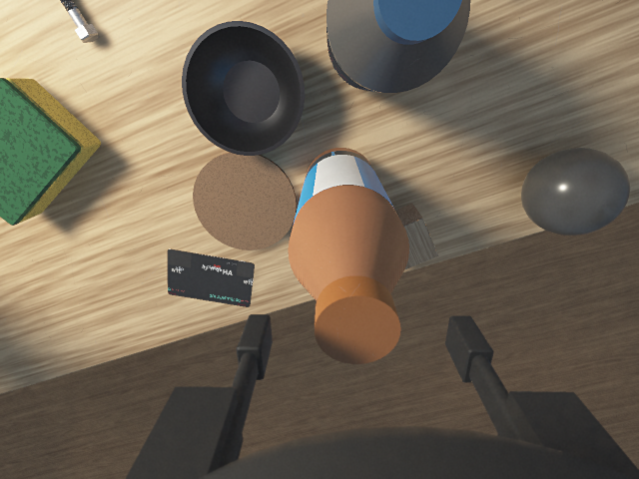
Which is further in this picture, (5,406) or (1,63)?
(5,406)

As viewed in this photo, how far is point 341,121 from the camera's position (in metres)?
0.27

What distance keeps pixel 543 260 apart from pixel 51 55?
159.5cm

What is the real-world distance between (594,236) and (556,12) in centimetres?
142.0

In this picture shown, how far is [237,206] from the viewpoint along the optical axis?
30.1cm

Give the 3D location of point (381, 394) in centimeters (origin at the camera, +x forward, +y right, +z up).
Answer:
(170.8, 31.9, -79.5)

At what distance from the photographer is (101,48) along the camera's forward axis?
25.5 cm

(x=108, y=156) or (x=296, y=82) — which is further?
(x=108, y=156)

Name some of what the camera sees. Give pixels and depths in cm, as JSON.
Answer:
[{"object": "ball", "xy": [575, 192], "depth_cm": 23.0}, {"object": "coaster", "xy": [245, 201], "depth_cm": 29.9}, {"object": "block", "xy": [416, 236], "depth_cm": 27.1}, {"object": "bowl", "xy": [243, 88], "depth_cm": 26.0}, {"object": "bottle", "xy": [387, 55], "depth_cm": 14.6}, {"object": "card", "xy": [210, 277], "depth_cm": 33.7}]

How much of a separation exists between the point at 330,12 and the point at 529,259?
149.4 centimetres

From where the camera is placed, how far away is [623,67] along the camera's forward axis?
0.823ft

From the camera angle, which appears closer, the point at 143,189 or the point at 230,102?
the point at 230,102

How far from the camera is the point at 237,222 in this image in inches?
12.10

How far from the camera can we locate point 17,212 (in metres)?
0.28

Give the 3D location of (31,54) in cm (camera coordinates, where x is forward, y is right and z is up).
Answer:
(25.8, -22.2, 14.3)

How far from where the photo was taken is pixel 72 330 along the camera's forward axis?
37.2 centimetres

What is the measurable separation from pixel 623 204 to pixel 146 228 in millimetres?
385

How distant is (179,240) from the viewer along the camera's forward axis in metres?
0.32
